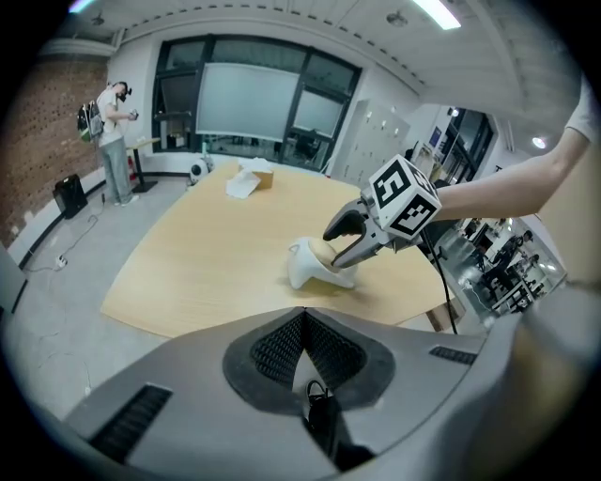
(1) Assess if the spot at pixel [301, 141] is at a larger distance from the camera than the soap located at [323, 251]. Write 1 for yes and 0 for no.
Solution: 1
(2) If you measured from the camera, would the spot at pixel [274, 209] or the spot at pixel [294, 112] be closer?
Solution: the spot at pixel [274, 209]
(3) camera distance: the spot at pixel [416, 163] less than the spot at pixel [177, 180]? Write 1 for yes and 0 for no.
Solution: 0
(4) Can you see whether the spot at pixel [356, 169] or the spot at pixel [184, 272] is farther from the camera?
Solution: the spot at pixel [356, 169]
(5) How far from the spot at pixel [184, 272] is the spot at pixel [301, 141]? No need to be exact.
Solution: roughly 9 ft
